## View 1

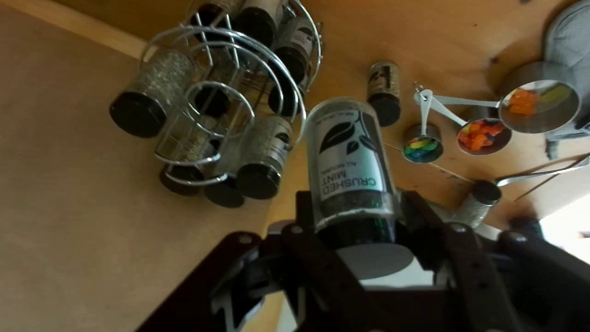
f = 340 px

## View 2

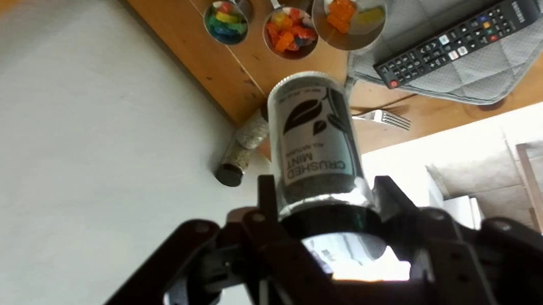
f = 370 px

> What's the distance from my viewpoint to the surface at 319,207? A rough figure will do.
Its depth is about 13cm.
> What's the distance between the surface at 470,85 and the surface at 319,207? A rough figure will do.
43cm or so.
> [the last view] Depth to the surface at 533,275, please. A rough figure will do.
Looks like 11cm.
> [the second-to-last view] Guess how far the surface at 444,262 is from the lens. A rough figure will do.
The camera is 11cm from the surface at 444,262.
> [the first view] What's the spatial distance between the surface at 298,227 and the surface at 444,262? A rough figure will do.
About 5cm apart.
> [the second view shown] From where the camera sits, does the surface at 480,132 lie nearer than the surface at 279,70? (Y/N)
N
